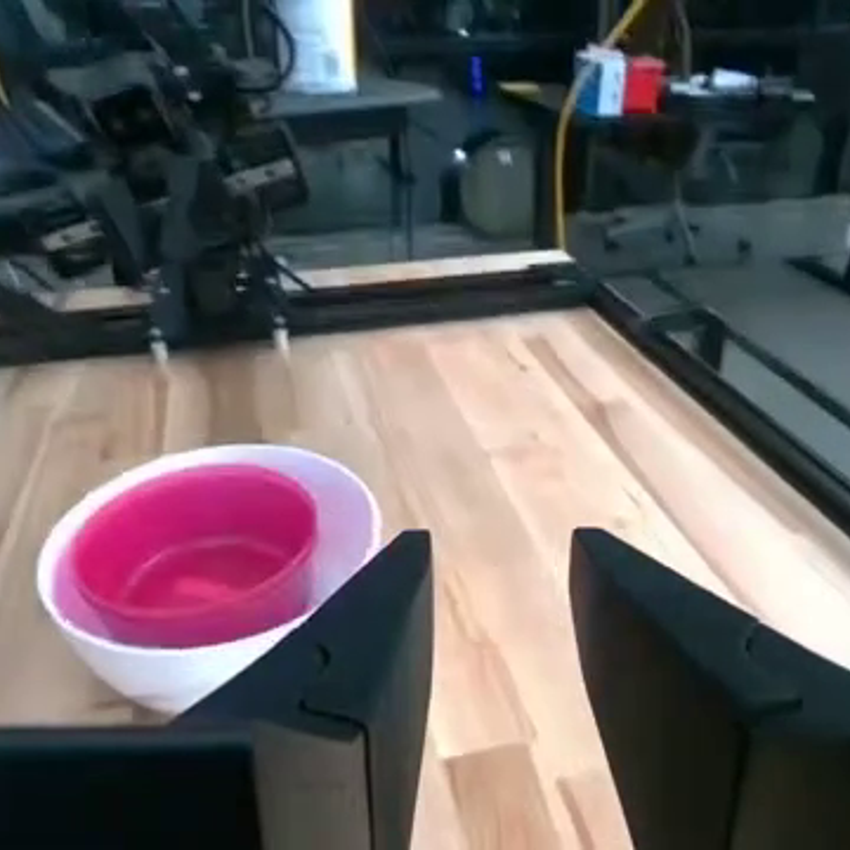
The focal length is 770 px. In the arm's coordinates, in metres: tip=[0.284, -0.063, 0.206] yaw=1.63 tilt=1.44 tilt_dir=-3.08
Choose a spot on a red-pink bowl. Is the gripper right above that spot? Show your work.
Red-pink bowl: at (192, 567)
Where the gripper would land: below the picture
Error right in the picture: about -0.154 m
Error up in the picture: about 0.256 m
Picture right, in the arm's axes = (cos(yaw), sin(yaw)) = (cos(1.63), sin(1.63)) = (-0.059, 0.998)
Picture up, in the arm's axes = (-sin(yaw), cos(yaw)) = (-0.998, -0.059)
Move = error right * picture right + error up * picture up = -0.154 * (-0.059, 0.998) + 0.256 * (-0.998, -0.059) = (-0.246, -0.169) m
Goal = tip + move = (0.284, -0.063) + (-0.246, -0.169) = (0.038, -0.232) m
Length of the move = sqrt((-0.246)^2 + (-0.169)^2) = 0.298 m
Lined up (within 0.02 m)? 0.298 >= 0.02, so no
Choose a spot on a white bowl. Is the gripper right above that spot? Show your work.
White bowl: at (166, 681)
Where the gripper would land: below the picture
Error right in the picture: about -0.130 m
Error up in the picture: about 0.149 m
Picture right, in the arm's axes = (cos(yaw), sin(yaw)) = (cos(1.63), sin(1.63)) = (-0.059, 0.998)
Picture up, in the arm's axes = (-sin(yaw), cos(yaw)) = (-0.998, -0.059)
Move = error right * picture right + error up * picture up = -0.130 * (-0.059, 0.998) + 0.149 * (-0.998, -0.059) = (-0.141, -0.139) m
Goal = tip + move = (0.284, -0.063) + (-0.141, -0.139) = (0.143, -0.202) m
Length of the move = sqrt((-0.141)^2 + (-0.139)^2) = 0.198 m
Lined up (within 0.02 m)? 0.198 >= 0.02, so no
